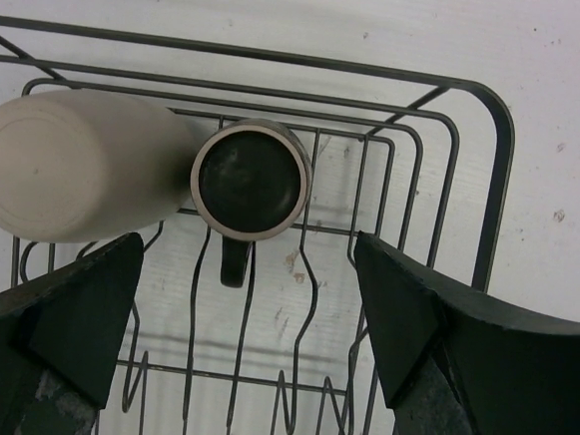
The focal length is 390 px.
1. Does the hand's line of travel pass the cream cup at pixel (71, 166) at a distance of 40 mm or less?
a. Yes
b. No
b
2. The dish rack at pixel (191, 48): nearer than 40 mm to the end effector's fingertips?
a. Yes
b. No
b
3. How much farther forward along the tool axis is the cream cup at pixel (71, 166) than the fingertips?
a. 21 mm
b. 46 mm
a
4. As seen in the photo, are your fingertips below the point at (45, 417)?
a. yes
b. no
b
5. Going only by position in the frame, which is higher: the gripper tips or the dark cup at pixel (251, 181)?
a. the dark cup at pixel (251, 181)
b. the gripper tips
a
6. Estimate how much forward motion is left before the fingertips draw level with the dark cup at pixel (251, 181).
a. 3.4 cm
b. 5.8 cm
a
